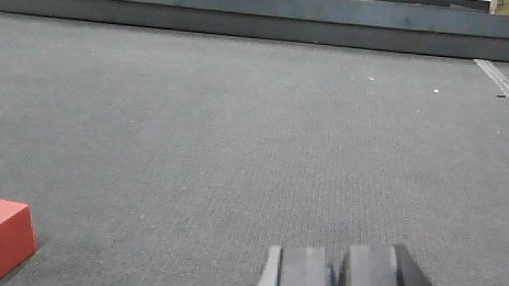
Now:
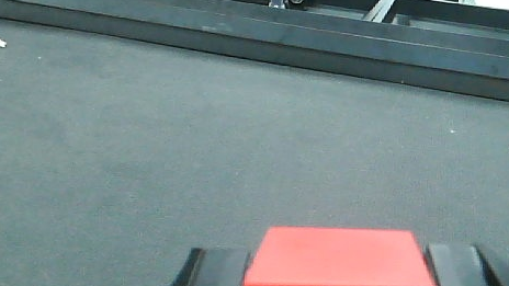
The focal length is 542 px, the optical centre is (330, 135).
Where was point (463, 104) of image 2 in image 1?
[380, 57]
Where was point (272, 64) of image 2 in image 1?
[172, 30]
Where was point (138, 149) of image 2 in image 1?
[10, 104]
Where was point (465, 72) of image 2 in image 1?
[379, 26]
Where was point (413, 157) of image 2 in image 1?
[333, 100]
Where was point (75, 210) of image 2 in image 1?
out of view
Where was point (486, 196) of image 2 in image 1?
[413, 127]
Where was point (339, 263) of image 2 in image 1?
out of view
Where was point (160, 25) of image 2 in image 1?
out of view
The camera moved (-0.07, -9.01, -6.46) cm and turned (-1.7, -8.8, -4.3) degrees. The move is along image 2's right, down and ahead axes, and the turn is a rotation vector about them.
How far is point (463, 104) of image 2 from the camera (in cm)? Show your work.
In image 1: (380, 57)
Lens distortion: small
Without the rotation = (380, 57) rotated by (1.7, 8.8, 4.3) degrees = (473, 45)
Parallax in y = 45 - 104 = -59 px
Pixels from centre = 45 - 135 = -90 px
Depth = (focal length * move down - pixels from centre * move ahead) / parallax = (542 * (-9.01) - (-90) * (-6.46)) / (-59) = (-4883.42 - 581.4) / (-59) = -5464.82 / (-59) = 92.6 cm
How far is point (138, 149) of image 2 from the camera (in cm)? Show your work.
In image 1: (10, 104)
Lens distortion: small
Without the rotation = (10, 104) rotated by (1.7, 8.8, 4.3) degrees = (116, 71)
Parallax in y = 71 - 149 = -78 px
Pixels from centre = 71 - 135 = -64 px
Depth = (focal length * move down - pixels from centre * move ahead) / parallax = (542 * (-9.01) - (-64) * (-6.46)) / (-78) = (-4883.42 - 413.44) / (-78) = -5296.86 / (-78) = 67.9 cm
